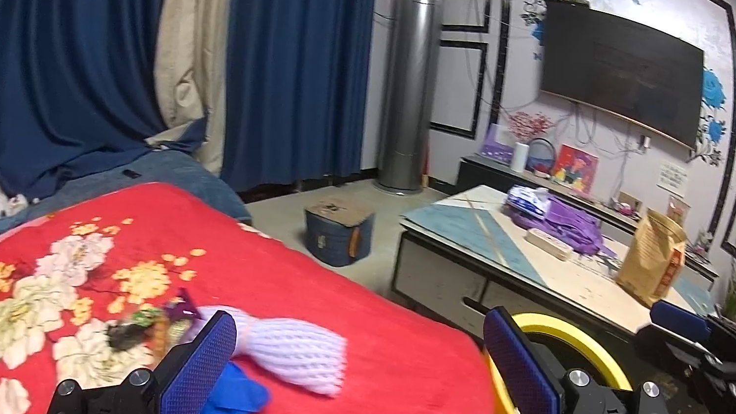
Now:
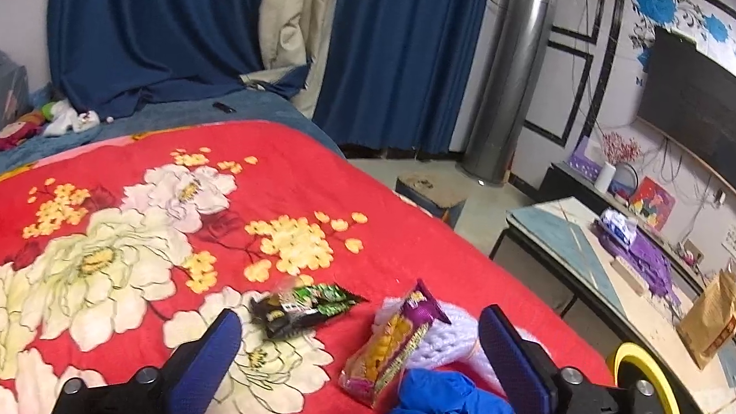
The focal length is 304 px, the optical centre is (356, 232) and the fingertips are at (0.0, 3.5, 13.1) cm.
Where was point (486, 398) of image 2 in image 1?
[236, 378]
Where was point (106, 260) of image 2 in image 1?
[24, 312]
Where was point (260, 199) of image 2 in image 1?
[127, 252]
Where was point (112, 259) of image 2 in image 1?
[27, 310]
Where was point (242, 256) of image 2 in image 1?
[107, 296]
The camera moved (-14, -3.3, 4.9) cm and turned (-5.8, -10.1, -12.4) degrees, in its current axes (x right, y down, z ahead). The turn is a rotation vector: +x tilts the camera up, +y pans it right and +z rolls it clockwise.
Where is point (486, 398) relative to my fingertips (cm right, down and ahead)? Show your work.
Same point in image 1: (236, 378)
Lens distortion: too large to triangulate
Depth ≈ 14.4 cm
Right of the camera ≈ 7.5 cm
Down from the camera ≈ 9.6 cm
From the fingertips = (right, down, depth) - fingertips = (7.5, 9.6, 14.4) - (0.0, 3.5, 13.1) = (7.5, 6.1, 1.3) cm
Is that point where the fingertips would close? no
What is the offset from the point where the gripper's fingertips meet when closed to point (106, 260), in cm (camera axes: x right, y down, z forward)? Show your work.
Same point in image 1: (24, 312)
Lens distortion: too large to triangulate
Depth ≈ 18.9 cm
Right of the camera ≈ -21.0 cm
Down from the camera ≈ 2.4 cm
From the fingertips = (right, down, depth) - fingertips = (-21.0, 2.4, 18.9) - (0.0, 3.5, 13.1) = (-21.0, -1.1, 5.8) cm
Is that point where the fingertips would close? no
